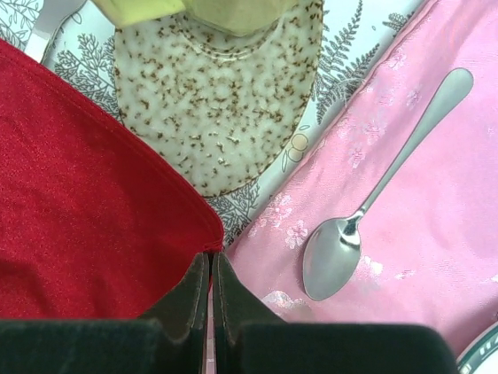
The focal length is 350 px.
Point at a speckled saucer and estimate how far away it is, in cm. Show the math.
Location: (214, 115)
Endpoints: (119, 112), (310, 92)
Apparent size = sqrt((310 - 119)^2 + (112 - 92)^2) = 192 px
Actual size ≈ 11.0 cm
Distance = focal length * actual size / apparent size = 350 * 11.0 / 192 = 20.1 cm
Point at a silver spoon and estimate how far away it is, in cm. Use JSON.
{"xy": [334, 257], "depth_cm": 21.0}
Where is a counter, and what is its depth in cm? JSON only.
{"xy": [343, 53], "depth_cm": 21.2}
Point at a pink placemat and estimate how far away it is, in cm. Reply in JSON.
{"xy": [436, 222], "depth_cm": 22.0}
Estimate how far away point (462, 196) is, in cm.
22.0
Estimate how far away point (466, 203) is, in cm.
22.1
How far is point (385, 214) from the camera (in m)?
0.218
